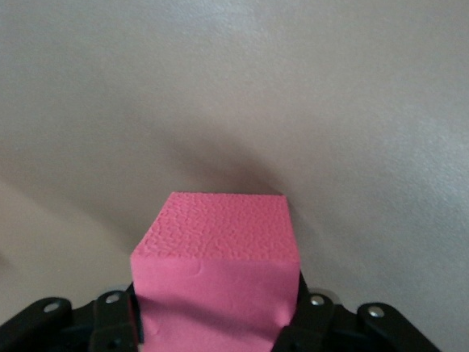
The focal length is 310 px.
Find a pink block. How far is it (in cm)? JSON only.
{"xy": [215, 262], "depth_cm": 10.8}
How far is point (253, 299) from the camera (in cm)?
11.2
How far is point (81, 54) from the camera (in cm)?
15.6
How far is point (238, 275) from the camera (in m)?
0.11
